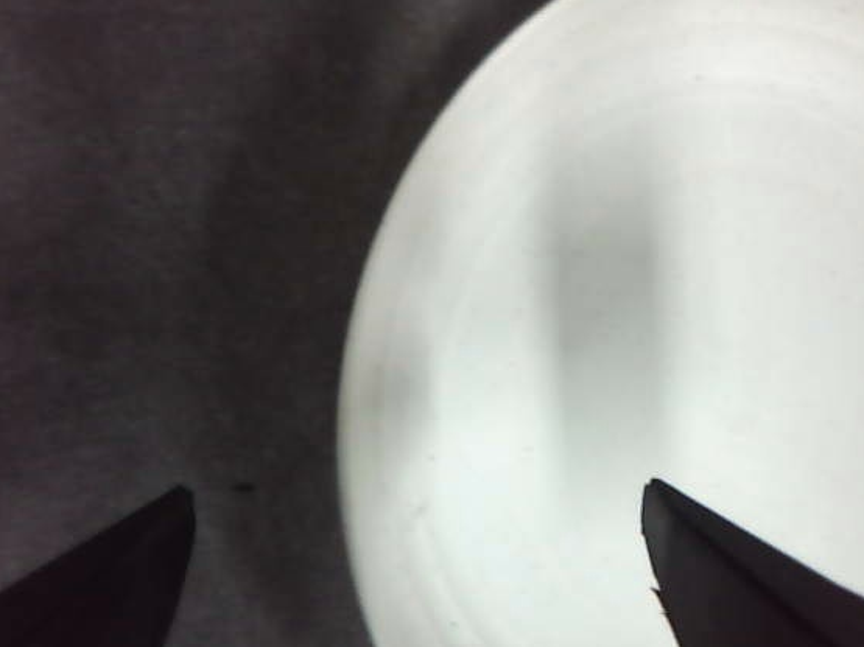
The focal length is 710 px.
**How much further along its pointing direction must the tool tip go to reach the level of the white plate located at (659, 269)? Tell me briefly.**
Looks like 5.4 centimetres.

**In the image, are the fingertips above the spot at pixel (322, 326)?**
No.

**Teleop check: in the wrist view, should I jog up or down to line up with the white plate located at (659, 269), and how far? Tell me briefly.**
2.7 centimetres up.

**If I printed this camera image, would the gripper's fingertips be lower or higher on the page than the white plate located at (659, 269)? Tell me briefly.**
The gripper's fingertips are lower in the camera image.

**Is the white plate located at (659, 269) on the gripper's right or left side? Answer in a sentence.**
It's right for the white plate located at (659, 269).

